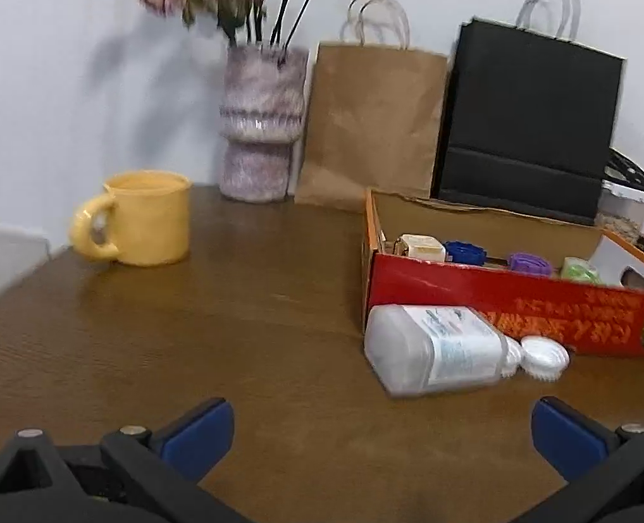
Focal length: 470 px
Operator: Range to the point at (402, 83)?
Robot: about 67.3 cm
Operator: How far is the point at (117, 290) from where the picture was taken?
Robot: about 40.4 cm
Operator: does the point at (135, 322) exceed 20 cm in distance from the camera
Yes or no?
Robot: yes
